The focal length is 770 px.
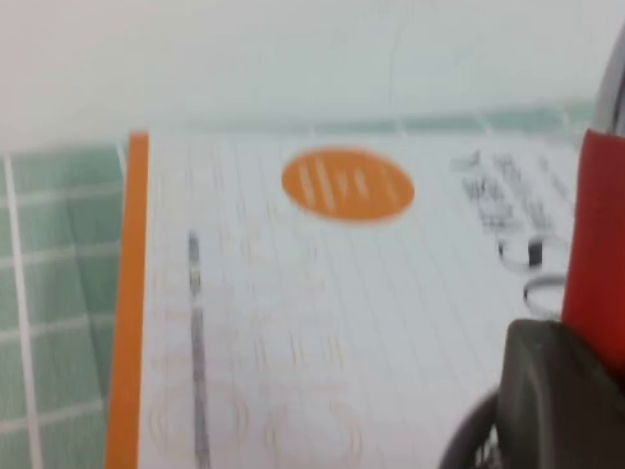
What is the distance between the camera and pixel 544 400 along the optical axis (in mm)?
89

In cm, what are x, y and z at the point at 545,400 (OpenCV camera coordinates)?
(2.6, 1.9, 8.8)

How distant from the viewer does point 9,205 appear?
12.78 inches

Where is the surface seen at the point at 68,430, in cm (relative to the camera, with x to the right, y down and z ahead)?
(-7.5, 6.0, 23.8)

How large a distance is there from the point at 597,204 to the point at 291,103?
30.5 cm

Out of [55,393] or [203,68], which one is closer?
[55,393]

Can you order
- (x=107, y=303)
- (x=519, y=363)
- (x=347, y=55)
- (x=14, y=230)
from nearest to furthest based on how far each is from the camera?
(x=519, y=363), (x=107, y=303), (x=14, y=230), (x=347, y=55)

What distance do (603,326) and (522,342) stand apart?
1.1 cm

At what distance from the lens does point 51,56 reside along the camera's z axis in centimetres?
34.4

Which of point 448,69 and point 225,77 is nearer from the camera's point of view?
point 225,77

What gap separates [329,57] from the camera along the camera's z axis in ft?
1.281

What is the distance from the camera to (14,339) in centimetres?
26.5

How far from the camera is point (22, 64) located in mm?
342

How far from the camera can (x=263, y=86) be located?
38.7 cm

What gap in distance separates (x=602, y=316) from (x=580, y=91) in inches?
15.17

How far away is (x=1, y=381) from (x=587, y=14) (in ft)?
1.149

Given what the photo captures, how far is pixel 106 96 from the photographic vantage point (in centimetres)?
36.4
